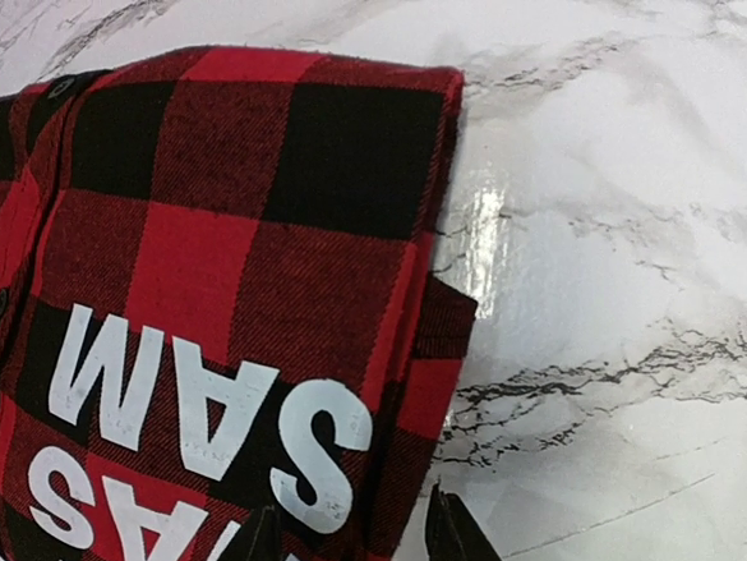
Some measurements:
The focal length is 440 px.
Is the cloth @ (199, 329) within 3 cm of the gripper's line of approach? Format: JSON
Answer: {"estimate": false}
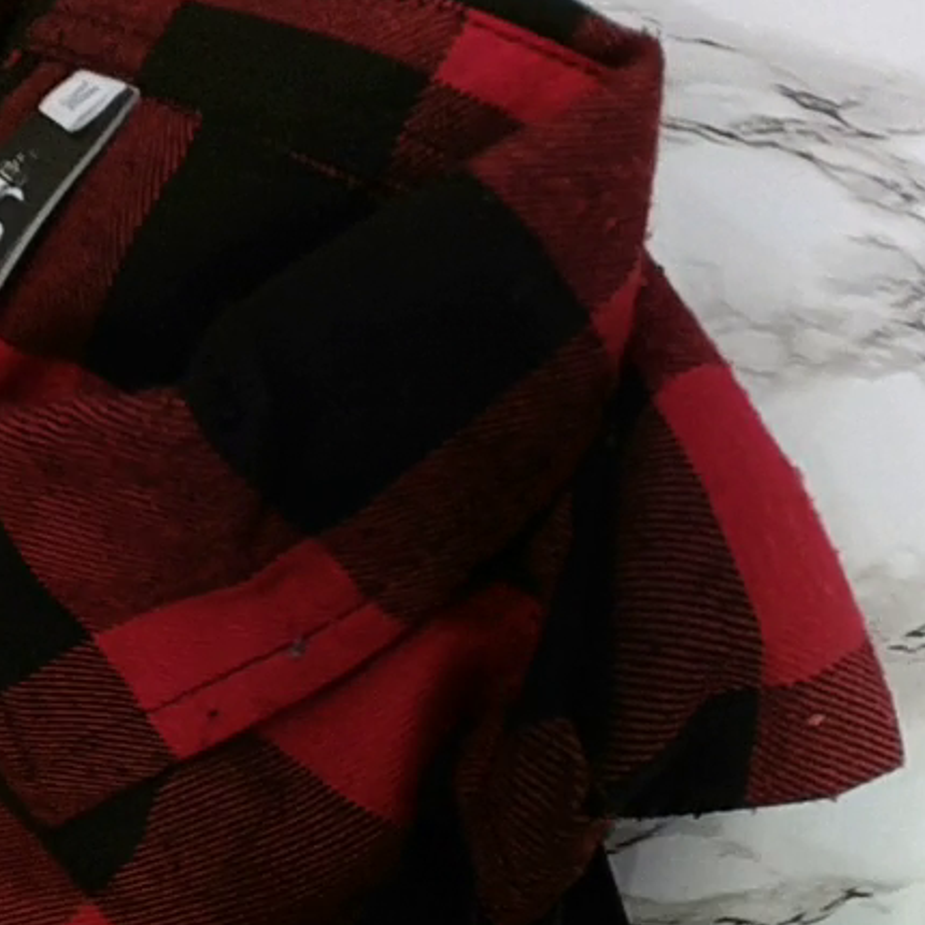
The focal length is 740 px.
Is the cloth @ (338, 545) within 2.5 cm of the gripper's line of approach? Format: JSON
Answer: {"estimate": false}
